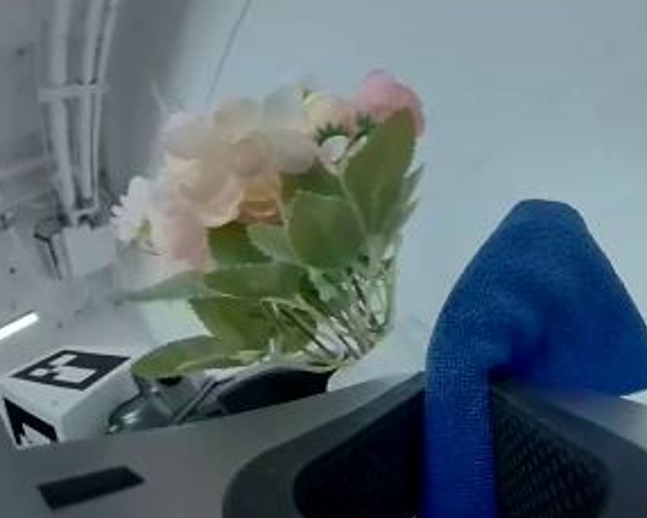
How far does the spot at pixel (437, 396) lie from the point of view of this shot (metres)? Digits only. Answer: 0.09
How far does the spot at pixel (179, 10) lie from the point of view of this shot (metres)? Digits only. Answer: 1.66
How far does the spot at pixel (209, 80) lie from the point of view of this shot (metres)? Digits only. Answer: 1.64
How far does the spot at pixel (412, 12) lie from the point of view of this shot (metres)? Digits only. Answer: 0.77
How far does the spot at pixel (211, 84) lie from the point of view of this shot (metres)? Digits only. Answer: 1.64
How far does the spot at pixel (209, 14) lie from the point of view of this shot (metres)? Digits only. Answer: 1.47
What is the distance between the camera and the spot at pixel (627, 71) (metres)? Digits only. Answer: 0.45
